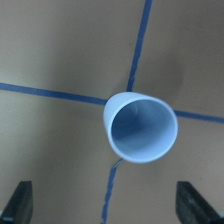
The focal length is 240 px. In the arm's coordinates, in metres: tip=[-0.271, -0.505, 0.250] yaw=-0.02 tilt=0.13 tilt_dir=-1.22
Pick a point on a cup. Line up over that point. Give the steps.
Cup: at (142, 127)
Going straight down, the gripper lands at: (84, 103)
Offset right in the image ≈ 0.090 m
Offset up in the image ≈ -0.032 m
Image right, in the arm's axes = (cos(yaw), sin(yaw)) = (cos(-0.02), sin(-0.02)) = (1.000, -0.020)
Image up, in the arm's axes = (-sin(yaw), cos(yaw)) = (0.020, 1.000)
Move = offset right × image right + offset up × image up = 0.090 × (1.000, -0.020) + (-0.032) × (0.020, 1.000) = (0.089, -0.034) m
Target = tip + move = (-0.271, -0.505) + (0.089, -0.034) = (-0.182, -0.539) m
Distance to move = √(0.089² + (-0.034)²) = 0.095 m
Lined up to begin with (within 0.02 m)? 0.095 ≥ 0.02, so no
